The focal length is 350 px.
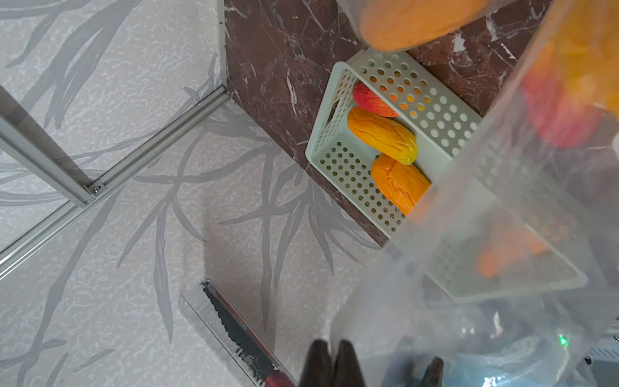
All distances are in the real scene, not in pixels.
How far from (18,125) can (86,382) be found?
475mm

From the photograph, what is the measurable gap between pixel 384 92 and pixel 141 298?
2.237ft

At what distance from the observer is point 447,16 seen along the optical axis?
281mm

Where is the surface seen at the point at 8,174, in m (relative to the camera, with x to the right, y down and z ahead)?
(-0.493, -0.033, 0.601)

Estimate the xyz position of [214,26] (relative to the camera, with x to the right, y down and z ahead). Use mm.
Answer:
(-200, -330, 719)

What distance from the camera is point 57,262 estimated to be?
0.78 metres

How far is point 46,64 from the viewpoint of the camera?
1.649ft

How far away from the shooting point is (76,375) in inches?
29.14

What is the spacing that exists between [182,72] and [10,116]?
0.31m

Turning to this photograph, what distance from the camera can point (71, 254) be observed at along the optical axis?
0.79m

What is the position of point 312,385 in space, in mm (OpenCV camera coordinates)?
(1, 38, 81)

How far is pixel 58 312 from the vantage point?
2.491ft

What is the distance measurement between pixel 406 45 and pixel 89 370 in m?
0.81

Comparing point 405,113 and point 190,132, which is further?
point 190,132

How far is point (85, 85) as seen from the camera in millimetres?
584

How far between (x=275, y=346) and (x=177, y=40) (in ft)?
2.10

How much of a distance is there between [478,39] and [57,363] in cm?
89.3

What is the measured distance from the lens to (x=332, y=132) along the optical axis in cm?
58.5

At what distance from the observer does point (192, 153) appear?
2.934 feet

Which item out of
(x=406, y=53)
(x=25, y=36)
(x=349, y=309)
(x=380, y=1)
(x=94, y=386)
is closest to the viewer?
(x=349, y=309)

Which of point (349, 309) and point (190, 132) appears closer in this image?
point (349, 309)

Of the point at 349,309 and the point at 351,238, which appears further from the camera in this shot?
the point at 351,238

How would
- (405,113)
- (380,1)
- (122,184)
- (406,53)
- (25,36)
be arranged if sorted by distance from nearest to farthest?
(380,1) → (405,113) → (406,53) → (25,36) → (122,184)
